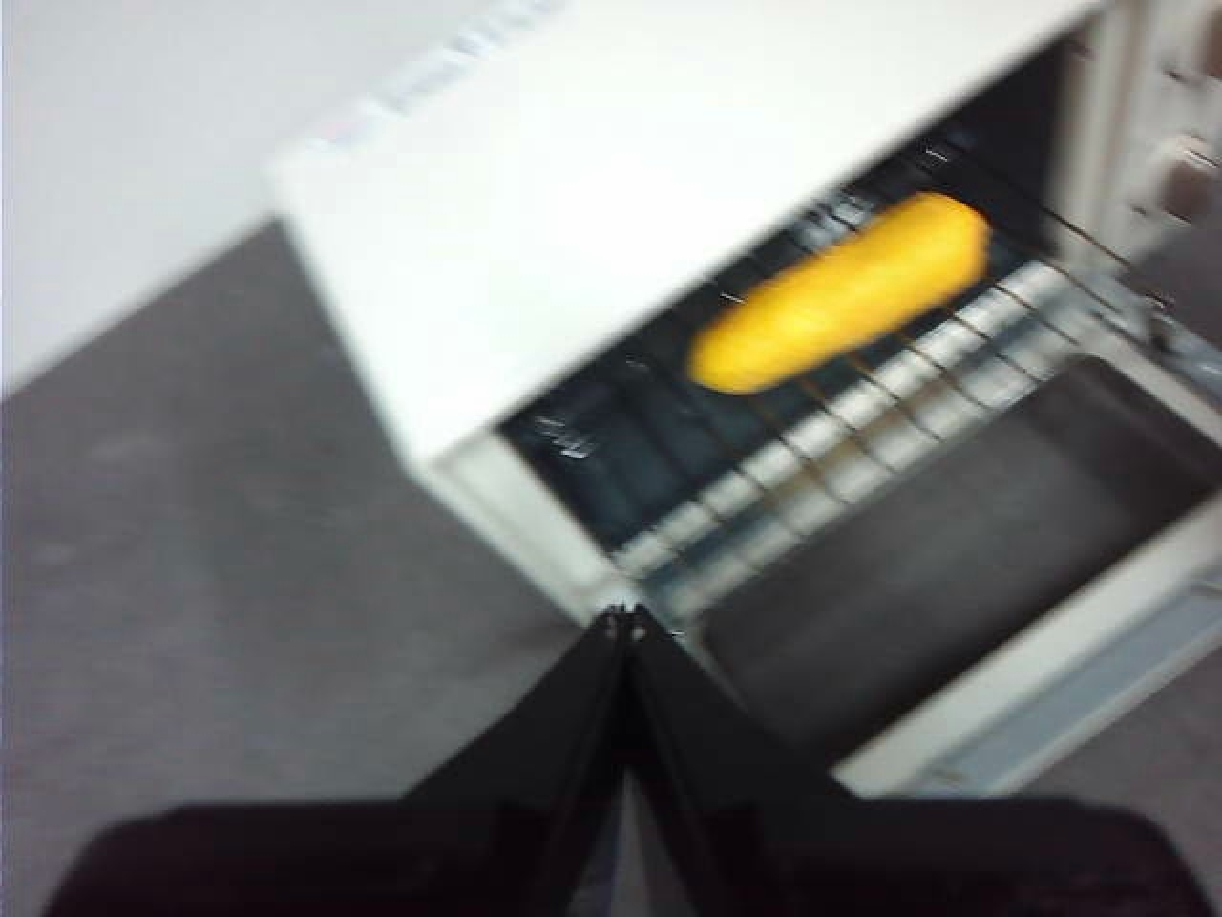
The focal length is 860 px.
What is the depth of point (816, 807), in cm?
5.7
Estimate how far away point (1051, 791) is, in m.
0.356
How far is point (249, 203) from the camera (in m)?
0.728
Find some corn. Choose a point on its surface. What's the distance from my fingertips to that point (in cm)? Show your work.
Where the fingertips would meet: pixel (632, 668), depth ≈ 12.3 cm
Corn: pixel (841, 289), depth ≈ 32.5 cm
Forward = object depth - fingertip depth = 32.5 - 12.3 = 20.2 cm
Right of the fingertips ≈ 8.0 cm
Down from the fingertips ≈ -9.3 cm
Total distance = √(forward² + right² + down²) = √(20.2² + 8.0² + (-9.3)²) = 23.6 cm
